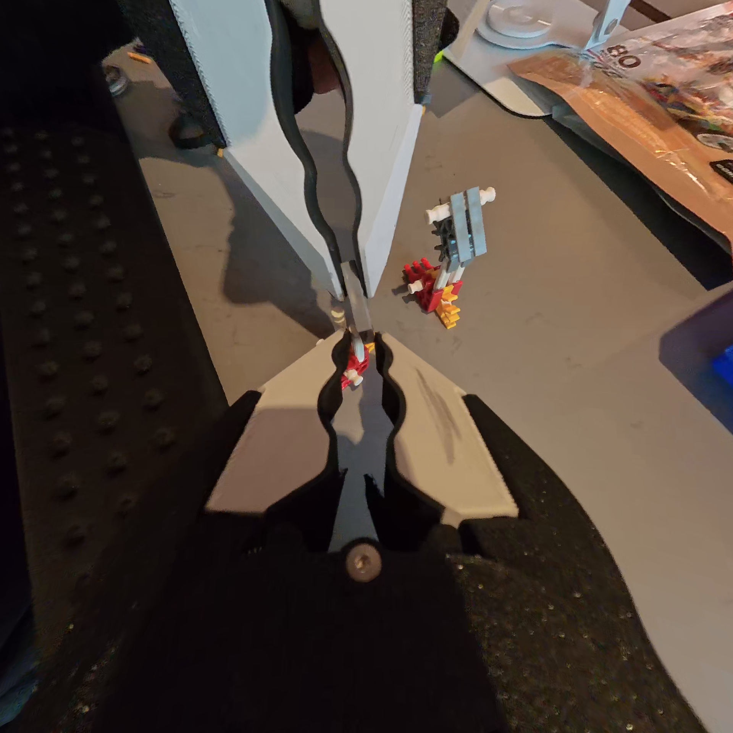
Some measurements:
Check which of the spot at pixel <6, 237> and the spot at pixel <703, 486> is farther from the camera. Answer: The spot at pixel <6, 237> is farther.
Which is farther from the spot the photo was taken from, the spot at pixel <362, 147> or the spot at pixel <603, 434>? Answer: The spot at pixel <603, 434> is the more distant one.
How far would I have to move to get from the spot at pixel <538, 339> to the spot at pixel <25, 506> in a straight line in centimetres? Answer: That's roughly 27.8 cm.
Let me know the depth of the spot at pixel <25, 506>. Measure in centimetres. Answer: The depth is 14.2 cm.
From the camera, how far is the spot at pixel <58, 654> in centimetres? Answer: Looks like 12.3 cm.
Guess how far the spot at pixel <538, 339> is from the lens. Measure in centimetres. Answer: Approximately 18.8 cm.
